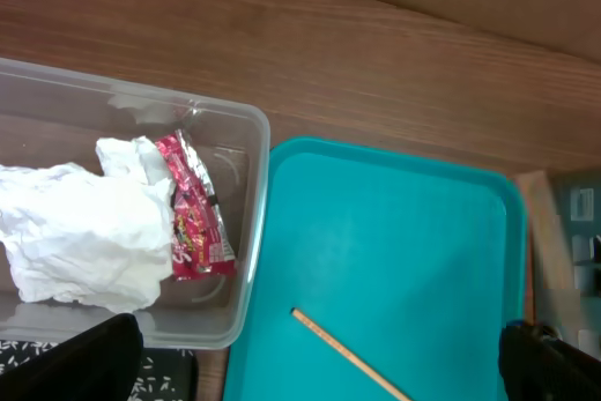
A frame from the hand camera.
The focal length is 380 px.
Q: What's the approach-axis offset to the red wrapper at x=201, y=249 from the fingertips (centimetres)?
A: 22.4 centimetres.
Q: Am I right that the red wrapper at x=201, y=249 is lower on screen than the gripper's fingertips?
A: No.
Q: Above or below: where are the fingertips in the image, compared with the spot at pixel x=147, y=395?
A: Above.
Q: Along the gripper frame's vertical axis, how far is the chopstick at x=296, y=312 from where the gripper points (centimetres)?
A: Down 19.0 centimetres.
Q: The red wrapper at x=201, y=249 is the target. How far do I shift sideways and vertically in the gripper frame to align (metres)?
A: Left 0.112 metres, down 0.121 metres.
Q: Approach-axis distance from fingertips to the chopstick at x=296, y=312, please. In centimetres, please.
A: 21.6 centimetres.
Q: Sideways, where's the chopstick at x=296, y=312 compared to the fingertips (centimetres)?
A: Left 2.5 centimetres.
